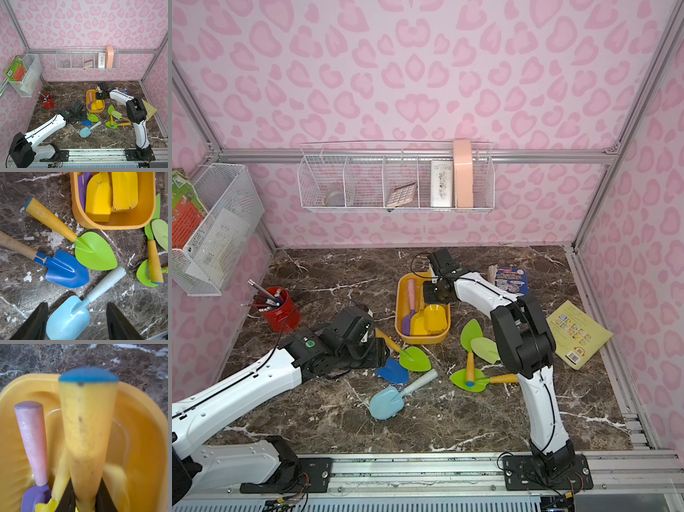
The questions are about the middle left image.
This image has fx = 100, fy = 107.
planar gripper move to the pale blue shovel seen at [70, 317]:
Left by 1.4 cm; down by 13.2 cm
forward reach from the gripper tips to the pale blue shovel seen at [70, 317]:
7.3 cm
